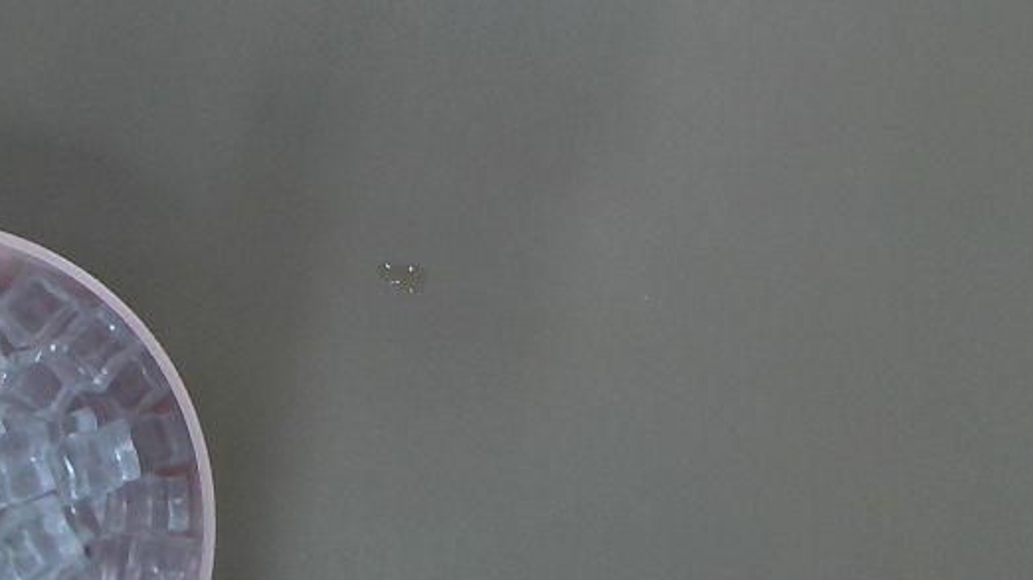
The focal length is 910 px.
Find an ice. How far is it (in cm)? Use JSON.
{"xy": [153, 501], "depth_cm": 33.3}
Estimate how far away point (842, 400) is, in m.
0.411
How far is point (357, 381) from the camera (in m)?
0.395
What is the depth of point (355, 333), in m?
0.398
